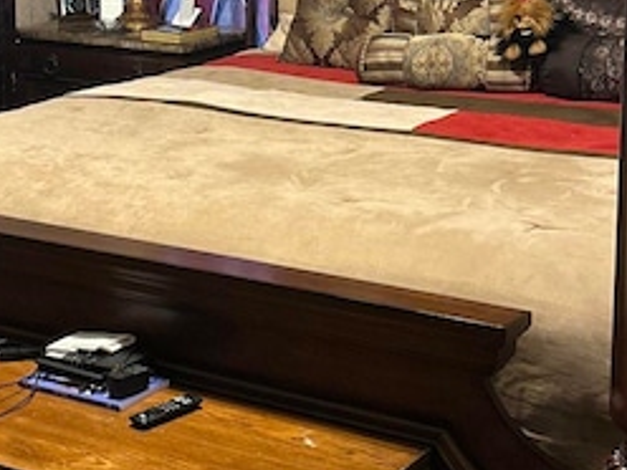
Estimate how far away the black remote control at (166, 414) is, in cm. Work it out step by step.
Opposite edges: (130, 427), (199, 395)
Physical size across the view ≈ 12.4 cm
Size in the image = √((199 − 130)² + (427 − 395)²) = 76 px
Focal length ≈ 1630 px
Distance from the camera = focal length × physical size ÷ size in the image = 1630 × 12.4 ÷ 76 = 265.9 cm
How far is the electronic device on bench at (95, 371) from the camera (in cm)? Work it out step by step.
Opposite edges: (39, 354), (166, 385)
Physical size across the view ≈ 22.0 cm
Size in the image = √((166 − 39)² + (385 − 354)²) = 131 px
Distance from the camera = focal length × physical size ÷ size in the image = 1630 × 22.0 ÷ 131 = 273.7 cm
